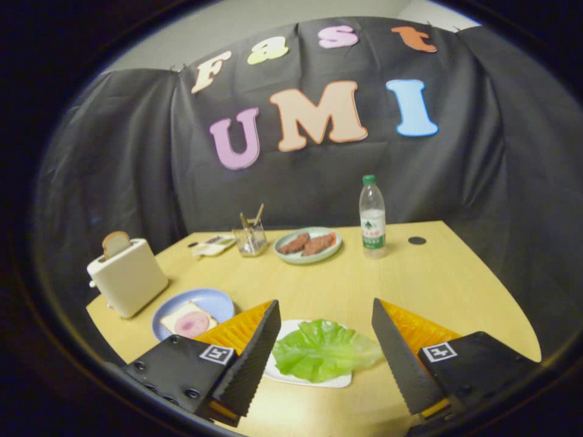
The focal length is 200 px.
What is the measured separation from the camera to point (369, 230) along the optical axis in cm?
46.7

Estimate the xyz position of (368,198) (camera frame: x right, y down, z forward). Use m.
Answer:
(0.184, -0.056, 0.452)

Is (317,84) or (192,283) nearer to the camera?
(192,283)

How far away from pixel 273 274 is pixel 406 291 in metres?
0.336

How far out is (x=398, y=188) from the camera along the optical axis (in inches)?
28.21

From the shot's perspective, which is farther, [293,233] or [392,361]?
[293,233]

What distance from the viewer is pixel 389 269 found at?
0.419 m

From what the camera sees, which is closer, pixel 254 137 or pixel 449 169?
pixel 449 169

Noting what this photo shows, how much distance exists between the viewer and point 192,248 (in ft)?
2.681

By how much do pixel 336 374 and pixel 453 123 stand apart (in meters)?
0.957

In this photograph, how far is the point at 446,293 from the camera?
0.930 ft

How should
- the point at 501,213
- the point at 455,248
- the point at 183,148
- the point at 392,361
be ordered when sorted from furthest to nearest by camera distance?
the point at 183,148, the point at 501,213, the point at 455,248, the point at 392,361

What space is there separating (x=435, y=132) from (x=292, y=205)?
2.417ft

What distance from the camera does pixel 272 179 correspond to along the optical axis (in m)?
0.915

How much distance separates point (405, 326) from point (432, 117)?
872mm

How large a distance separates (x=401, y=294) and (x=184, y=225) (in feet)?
4.100

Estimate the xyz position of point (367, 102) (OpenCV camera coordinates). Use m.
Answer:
(0.280, -0.555, 0.646)

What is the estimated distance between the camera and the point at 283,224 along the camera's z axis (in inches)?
38.26

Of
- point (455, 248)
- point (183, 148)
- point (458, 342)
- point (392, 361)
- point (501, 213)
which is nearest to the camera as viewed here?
point (458, 342)

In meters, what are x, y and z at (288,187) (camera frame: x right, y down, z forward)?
(-0.016, -0.160, 0.900)

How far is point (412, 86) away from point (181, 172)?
4.306 ft

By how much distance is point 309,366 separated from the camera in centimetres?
19.4

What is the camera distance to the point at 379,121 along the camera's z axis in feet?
2.155
